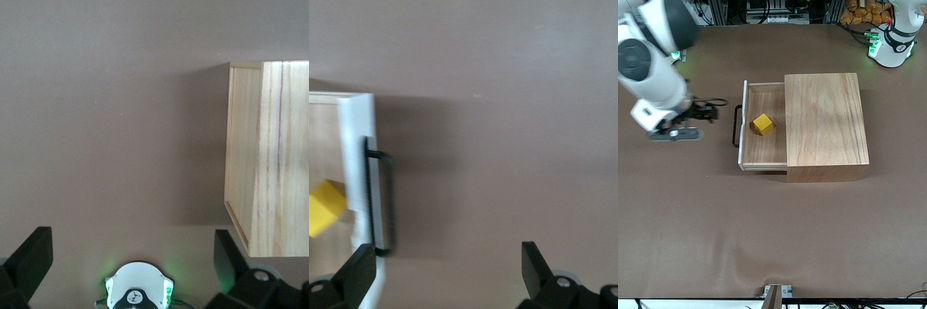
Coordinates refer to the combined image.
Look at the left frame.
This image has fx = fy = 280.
From fingertips to the wooden box at 305,159, what's the distance?
386 millimeters.
